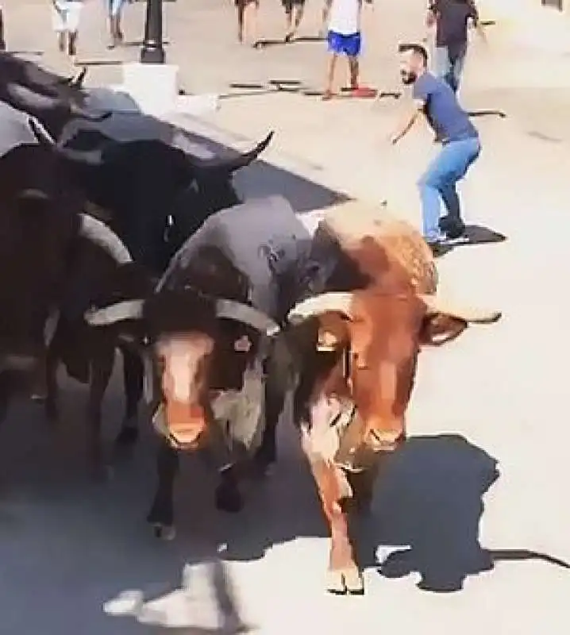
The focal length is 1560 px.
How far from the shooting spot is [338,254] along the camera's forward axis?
7703mm

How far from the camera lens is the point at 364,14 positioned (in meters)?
29.1

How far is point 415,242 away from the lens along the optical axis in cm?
820

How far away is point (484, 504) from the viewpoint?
8172 mm

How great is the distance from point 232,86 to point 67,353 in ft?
43.4

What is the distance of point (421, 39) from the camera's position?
1022 inches

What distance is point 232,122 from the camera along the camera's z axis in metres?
18.3

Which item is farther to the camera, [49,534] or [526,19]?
[526,19]

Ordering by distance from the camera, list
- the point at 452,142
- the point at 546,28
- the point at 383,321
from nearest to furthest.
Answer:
the point at 383,321, the point at 452,142, the point at 546,28

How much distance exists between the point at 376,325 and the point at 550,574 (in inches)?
63.3

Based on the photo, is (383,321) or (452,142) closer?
(383,321)

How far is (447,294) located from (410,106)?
644 centimetres

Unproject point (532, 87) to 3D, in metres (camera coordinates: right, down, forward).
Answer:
(3.45, -3.21, 21.83)

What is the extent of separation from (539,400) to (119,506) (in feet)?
9.72

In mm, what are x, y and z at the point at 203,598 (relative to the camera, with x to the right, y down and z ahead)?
(-366, 1266, 7035)

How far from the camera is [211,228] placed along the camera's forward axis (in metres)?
7.94

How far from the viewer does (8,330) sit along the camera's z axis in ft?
26.1

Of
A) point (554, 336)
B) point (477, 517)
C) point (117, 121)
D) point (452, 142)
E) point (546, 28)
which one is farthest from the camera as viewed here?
point (546, 28)

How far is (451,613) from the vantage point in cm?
699

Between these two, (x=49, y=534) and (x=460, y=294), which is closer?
(x=49, y=534)

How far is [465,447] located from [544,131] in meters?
10.3

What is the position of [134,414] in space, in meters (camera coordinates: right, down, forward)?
(-0.83, 0.54, 8.64)

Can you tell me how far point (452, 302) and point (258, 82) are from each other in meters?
14.7
